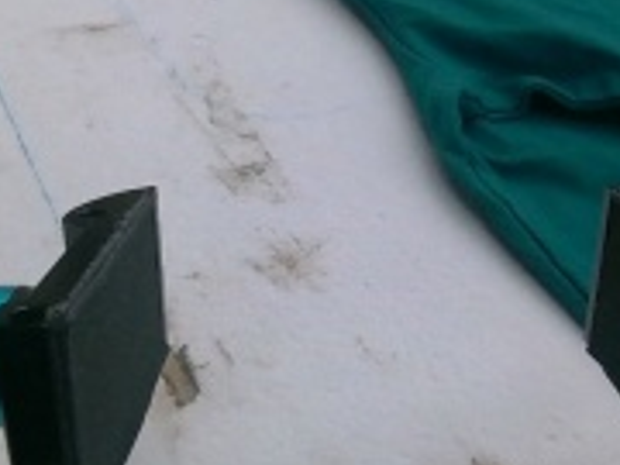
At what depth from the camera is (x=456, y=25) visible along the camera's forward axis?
25.0 cm

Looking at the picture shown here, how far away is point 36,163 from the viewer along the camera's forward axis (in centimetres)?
20.3

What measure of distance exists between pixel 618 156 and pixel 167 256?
0.440 feet

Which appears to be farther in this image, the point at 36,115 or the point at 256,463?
the point at 36,115

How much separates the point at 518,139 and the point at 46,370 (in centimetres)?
17.9

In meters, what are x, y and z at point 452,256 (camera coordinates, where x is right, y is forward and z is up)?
(0.036, 0.187, -0.006)

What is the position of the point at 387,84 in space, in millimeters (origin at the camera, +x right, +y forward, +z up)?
(26, 251, 50)

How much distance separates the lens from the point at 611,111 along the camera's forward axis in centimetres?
24.0

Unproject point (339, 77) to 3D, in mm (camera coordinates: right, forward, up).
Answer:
(10, 251, 52)

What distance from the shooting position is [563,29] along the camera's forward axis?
242mm

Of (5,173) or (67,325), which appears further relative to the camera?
(5,173)

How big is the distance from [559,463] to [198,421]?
2.78 inches

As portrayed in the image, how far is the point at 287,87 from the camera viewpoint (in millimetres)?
243

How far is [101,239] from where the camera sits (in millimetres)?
86

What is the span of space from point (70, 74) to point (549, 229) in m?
0.155

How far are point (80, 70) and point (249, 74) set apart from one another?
54 mm

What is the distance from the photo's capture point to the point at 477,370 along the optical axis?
0.160 m

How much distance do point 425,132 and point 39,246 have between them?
117 mm

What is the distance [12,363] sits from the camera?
2.81 inches

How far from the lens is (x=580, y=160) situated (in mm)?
214

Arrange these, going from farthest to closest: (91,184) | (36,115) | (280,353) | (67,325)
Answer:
(36,115), (91,184), (280,353), (67,325)

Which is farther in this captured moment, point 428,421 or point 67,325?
point 428,421

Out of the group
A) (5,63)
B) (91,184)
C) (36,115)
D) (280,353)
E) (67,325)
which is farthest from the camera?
(5,63)
